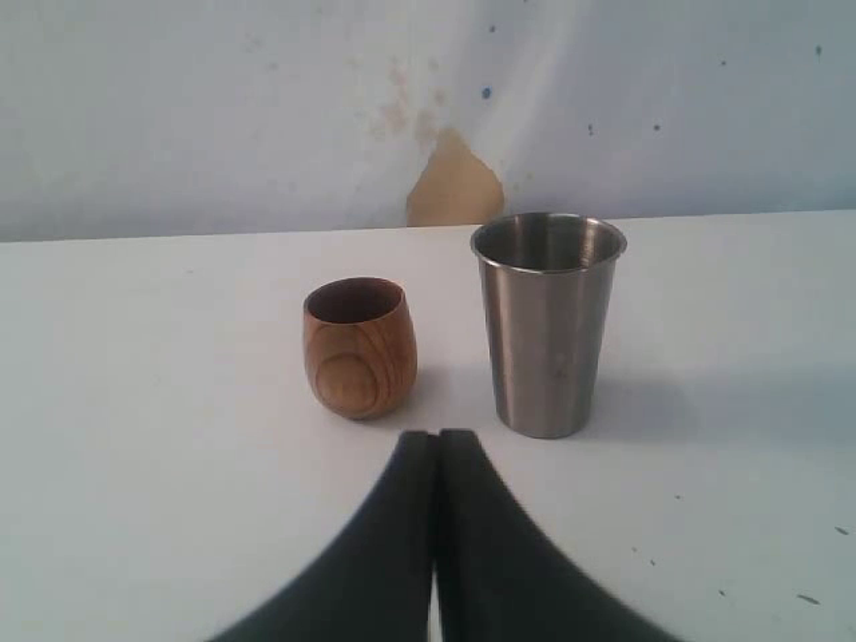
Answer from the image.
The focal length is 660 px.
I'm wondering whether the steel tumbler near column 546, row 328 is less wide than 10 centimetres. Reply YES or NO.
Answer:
YES
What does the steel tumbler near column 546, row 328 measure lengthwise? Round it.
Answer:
13 centimetres
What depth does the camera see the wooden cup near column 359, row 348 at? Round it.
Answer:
38 centimetres
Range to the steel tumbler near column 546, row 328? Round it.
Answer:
36 centimetres
